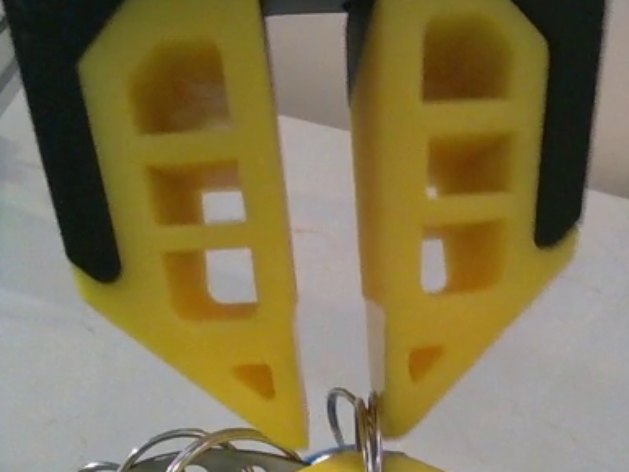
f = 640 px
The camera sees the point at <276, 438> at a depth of nine centimetres.
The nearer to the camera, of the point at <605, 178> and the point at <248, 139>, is the point at <248, 139>.
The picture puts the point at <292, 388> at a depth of eight centimetres.
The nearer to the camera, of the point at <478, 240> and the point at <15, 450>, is the point at <478, 240>.
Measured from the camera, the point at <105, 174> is seven centimetres away.
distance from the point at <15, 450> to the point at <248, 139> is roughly twenty-five centimetres
